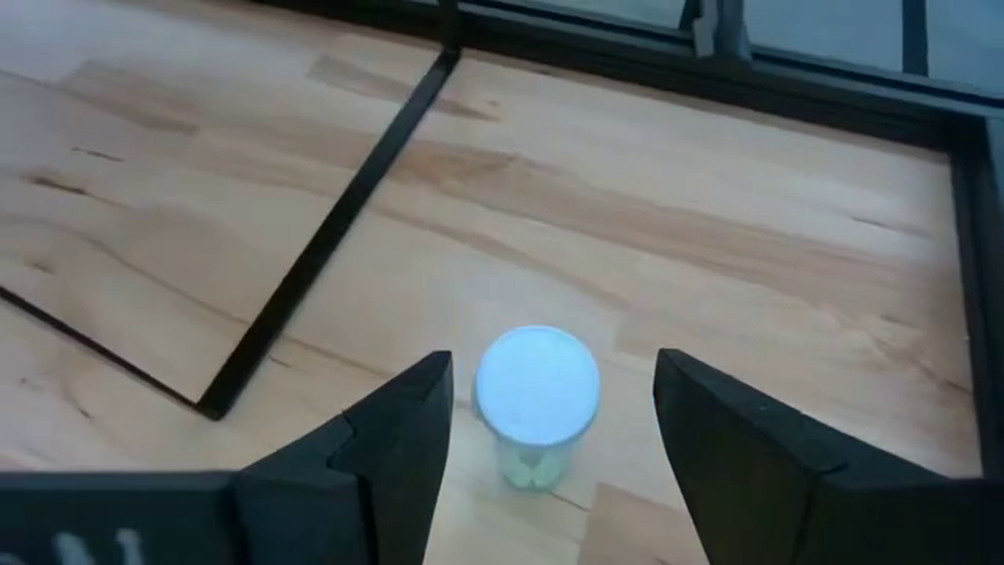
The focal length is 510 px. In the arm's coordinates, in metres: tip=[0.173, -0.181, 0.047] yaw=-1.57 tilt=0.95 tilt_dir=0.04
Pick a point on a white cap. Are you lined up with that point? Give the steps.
White cap: pixel (538, 374)
Going straight down, the gripper lands at: (559, 383)
Gap right in the image ≈ -0.004 m
Gap up in the image ≈ 0.002 m
Image right, in the arm's axes = (cos(yaw), sin(yaw)) = (cos(-1.57), sin(-1.57)) = (0.001, -1.000)
Image up, in the arm's axes = (-sin(yaw), cos(yaw)) = (1.000, 0.001)
Move = gap right · image right + gap up · image up = -0.004 · (0.001, -1.000) + 0.002 · (1.000, 0.001) = (0.002, 0.004) m
Goal = tip + move = (0.173, -0.181) + (0.002, 0.004) = (0.175, -0.177) m
Length of the move = √(0.002² + 0.004²) = 0.004 m
Lined up (within 0.02 m)? 0.004 < 0.02, so yes
